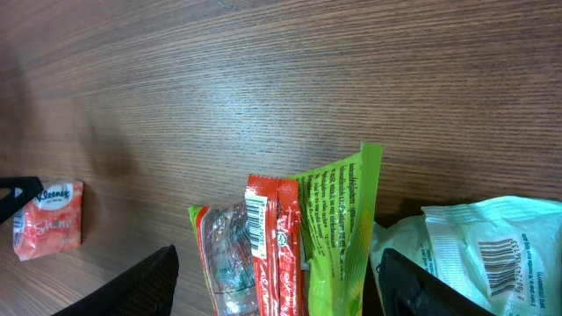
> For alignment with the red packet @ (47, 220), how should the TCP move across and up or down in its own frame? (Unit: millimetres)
left by 227 mm, down by 101 mm
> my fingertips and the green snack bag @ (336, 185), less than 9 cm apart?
yes
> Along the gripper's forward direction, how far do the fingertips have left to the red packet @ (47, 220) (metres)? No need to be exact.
roughly 0.15 m
